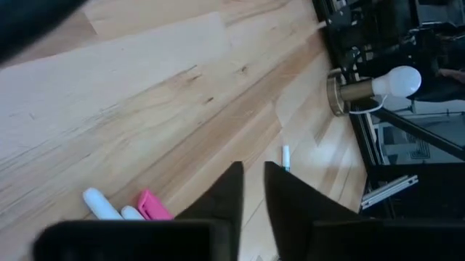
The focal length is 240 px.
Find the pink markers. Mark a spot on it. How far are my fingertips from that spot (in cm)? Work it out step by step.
Where the fingertips would meet: pixel (255, 173), depth ~ 11.0 cm
Pink markers: pixel (156, 208), depth ~ 18.0 cm
Ahead = object depth - fingertip depth = 18.0 - 11.0 = 7.0 cm
Right of the fingertips ~ -6.9 cm
Down from the fingertips ~ 3.9 cm
Distance = sqrt(ahead**2 + right**2 + down**2) = sqrt(7.0**2 + (-6.9)**2 + 3.9**2) = 10.6 cm
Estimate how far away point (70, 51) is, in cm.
15.7
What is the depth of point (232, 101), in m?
0.271
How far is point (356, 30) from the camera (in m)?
0.493
